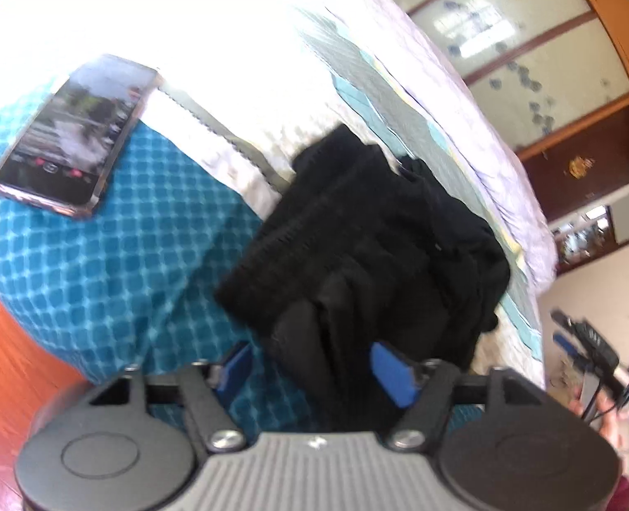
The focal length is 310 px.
As the crow flies, the spot at pixel x=571, y=242 to the blue checked cloth located at x=115, y=256 is 345.8 centimeters.
Between the phone located at x=74, y=136 and the spot at pixel x=571, y=242, the one lying at greater depth is the spot at pixel x=571, y=242.
The image puts the blue checked cloth located at x=115, y=256 at a depth of 14.3 centimeters.
From where the picture was taken, the spot at pixel x=241, y=152 is about 24.5 centimeters away.
The estimated depth of the spot at pixel x=422, y=20 from the camera is 155.6 centimeters.
The image puts the spot at pixel x=542, y=146 at a depth of 174.0 centimeters.
Looking at the spot at pixel x=73, y=286 and the spot at pixel x=319, y=99, what sits nearer the lens is the spot at pixel x=73, y=286.
